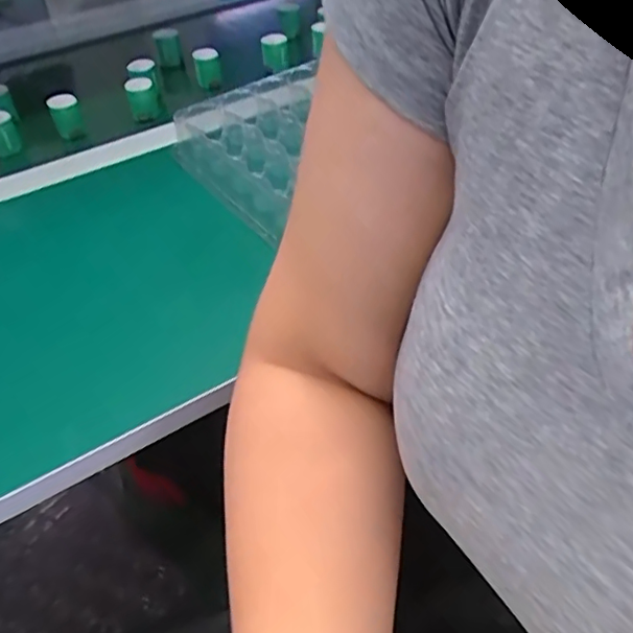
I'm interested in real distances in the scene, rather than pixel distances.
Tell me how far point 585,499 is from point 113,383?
60.5cm

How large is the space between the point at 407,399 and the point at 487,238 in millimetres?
76

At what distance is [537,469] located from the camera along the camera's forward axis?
0.673ft

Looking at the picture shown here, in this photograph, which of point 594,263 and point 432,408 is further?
point 432,408

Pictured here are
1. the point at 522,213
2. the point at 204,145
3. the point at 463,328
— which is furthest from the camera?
the point at 204,145

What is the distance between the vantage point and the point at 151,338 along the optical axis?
0.71 metres

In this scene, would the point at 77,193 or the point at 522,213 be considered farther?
the point at 77,193

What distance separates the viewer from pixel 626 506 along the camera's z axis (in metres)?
0.19

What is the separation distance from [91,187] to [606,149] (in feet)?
1.66

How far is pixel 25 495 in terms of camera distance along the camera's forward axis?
1.137 feet

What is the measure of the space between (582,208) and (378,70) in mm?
94

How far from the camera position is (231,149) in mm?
556

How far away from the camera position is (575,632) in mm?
203

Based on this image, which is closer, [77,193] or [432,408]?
[432,408]

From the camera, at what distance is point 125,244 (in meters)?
0.63

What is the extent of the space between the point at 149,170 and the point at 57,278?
13.9cm

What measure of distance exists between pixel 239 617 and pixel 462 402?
145mm

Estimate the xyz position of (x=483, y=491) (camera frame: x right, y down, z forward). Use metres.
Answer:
(0.061, 0.065, 0.222)

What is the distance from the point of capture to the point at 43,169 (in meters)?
0.58

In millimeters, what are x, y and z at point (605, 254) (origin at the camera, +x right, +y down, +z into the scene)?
(85, -18, 178)

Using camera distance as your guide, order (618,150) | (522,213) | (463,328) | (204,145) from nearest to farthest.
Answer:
1. (618,150)
2. (522,213)
3. (463,328)
4. (204,145)

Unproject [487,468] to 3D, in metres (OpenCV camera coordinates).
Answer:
(0.062, 0.055, 0.218)

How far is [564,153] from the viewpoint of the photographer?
7.16 inches
